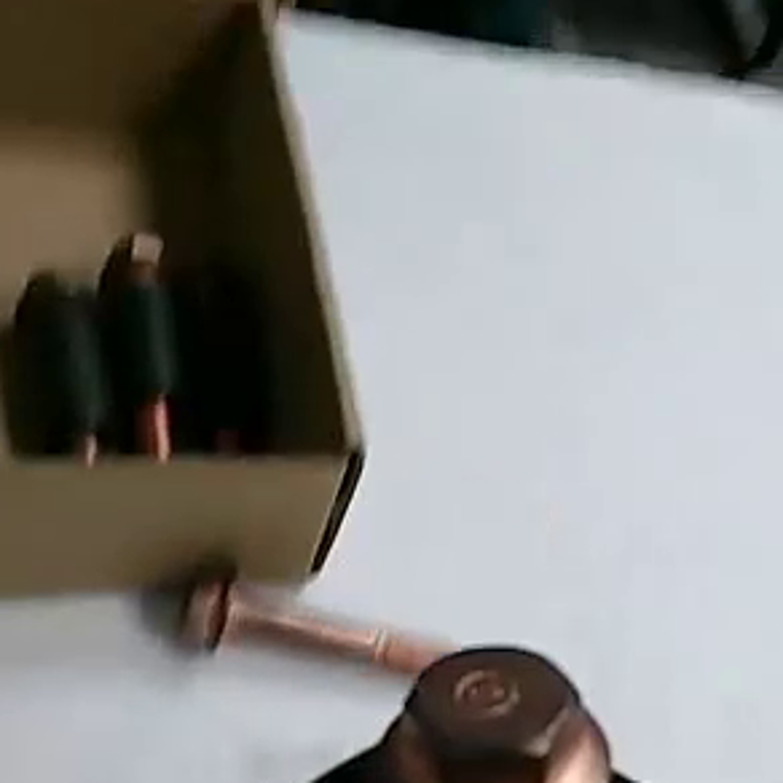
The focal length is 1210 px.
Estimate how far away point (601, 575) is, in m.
0.35
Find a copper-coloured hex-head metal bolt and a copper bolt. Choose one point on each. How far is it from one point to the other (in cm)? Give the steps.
Copper-coloured hex-head metal bolt: at (497, 752), depth ≈ 11.5 cm
Copper bolt: at (221, 607), depth ≈ 28.5 cm
Difference across the image ≈ 7.3 cm
Depth difference = 28.5 - 11.5 = 17.0 cm
Total distance = √(difference across the image² + depth difference²) = √(7.3² + 17.0²) = 18.5 cm
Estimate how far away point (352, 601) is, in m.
0.31
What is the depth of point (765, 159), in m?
0.49
